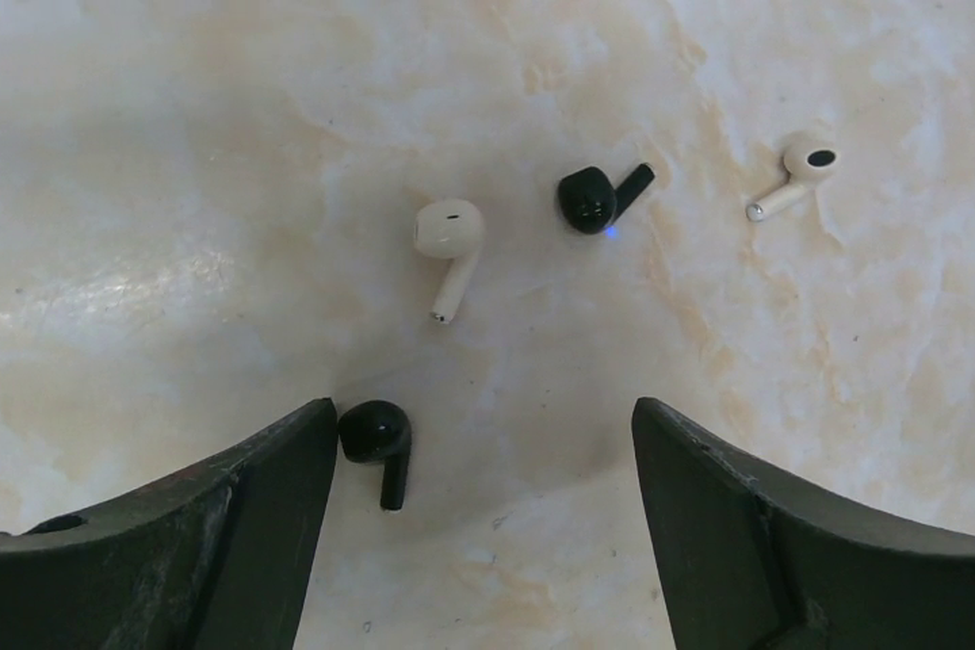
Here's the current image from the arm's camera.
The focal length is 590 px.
Depth-wise, along the approach, the whitish earbud at (450,222) lies in front of the fingers by 0.03 m.
The gap from the gripper tips to the small black earbud at (374,425) is around 0.03 m.
